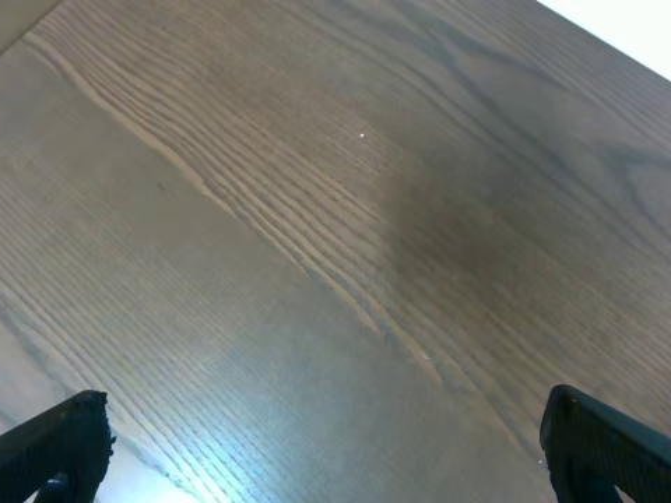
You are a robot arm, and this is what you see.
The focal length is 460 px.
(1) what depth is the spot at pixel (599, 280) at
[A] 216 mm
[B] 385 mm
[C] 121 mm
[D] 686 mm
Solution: B
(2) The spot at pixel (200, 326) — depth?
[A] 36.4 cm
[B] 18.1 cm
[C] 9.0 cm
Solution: A
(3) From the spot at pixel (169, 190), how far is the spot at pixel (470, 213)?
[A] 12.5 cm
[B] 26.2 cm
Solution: B
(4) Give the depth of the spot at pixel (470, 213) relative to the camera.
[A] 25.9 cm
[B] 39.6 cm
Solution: B
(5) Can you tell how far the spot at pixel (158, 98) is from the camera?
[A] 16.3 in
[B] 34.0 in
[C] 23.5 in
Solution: A
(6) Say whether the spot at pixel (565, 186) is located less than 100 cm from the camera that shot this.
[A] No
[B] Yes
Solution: B
